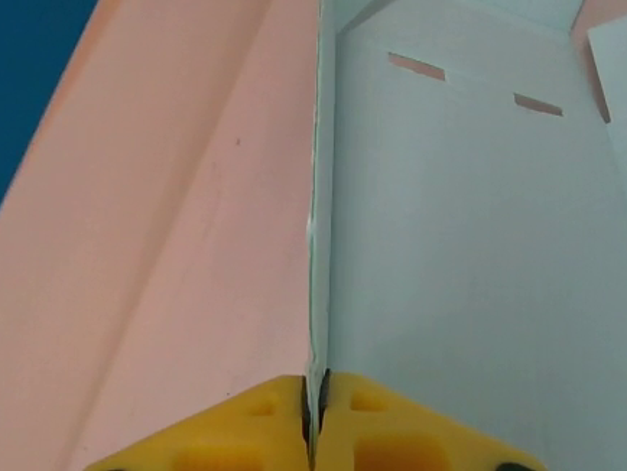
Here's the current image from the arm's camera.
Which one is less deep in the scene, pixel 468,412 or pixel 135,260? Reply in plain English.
Depth-wise, of pixel 468,412 and pixel 135,260, the nearer is pixel 468,412.
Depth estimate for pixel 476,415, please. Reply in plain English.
From the viewpoint of this photo, pixel 476,415 is 0.13 metres away.
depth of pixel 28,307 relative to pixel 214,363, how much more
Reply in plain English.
The additional distance from the camera to pixel 28,307, beyond pixel 214,363, is 0.08 metres.
